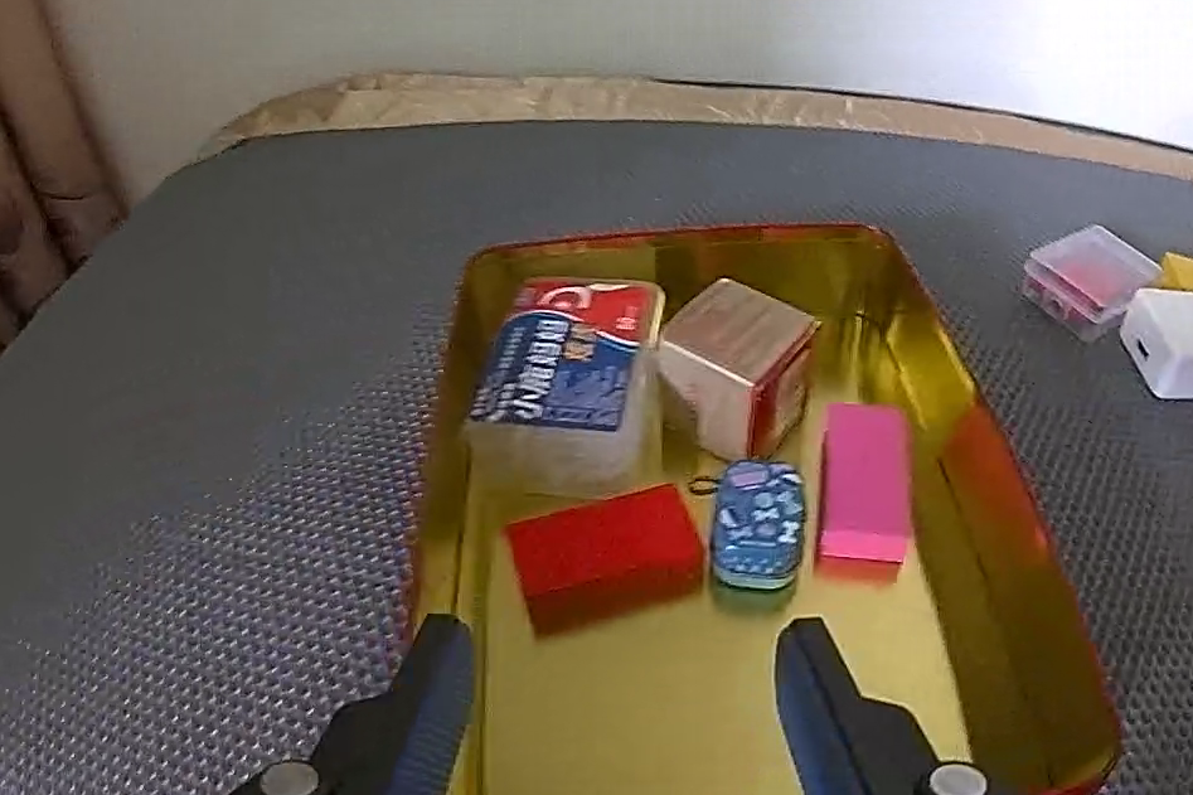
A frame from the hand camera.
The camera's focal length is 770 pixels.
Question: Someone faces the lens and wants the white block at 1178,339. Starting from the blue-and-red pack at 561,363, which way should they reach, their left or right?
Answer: left

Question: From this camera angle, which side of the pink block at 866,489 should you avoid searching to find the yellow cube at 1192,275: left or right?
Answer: left

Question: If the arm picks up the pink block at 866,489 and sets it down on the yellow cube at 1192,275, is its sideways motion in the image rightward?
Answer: yes

